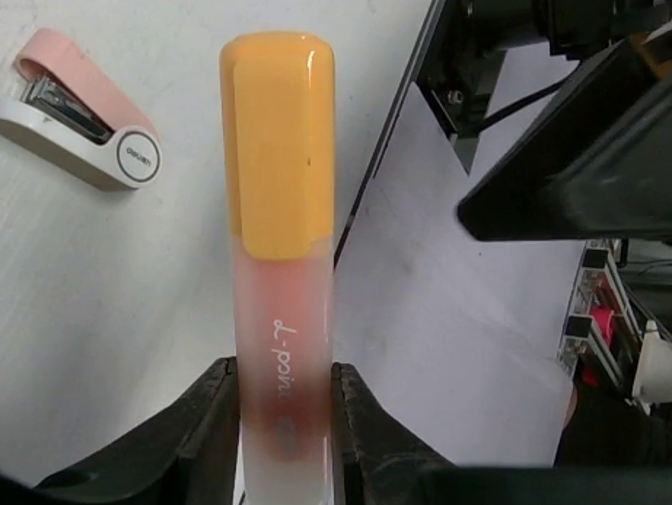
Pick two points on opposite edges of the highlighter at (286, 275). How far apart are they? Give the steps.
Actual size ≈ 2.2 cm
Edge pixels: (233, 275), (331, 275)
Apparent size = 331 − 233 = 98 px
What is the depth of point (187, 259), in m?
0.297
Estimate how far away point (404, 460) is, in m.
0.083
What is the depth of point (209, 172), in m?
0.302
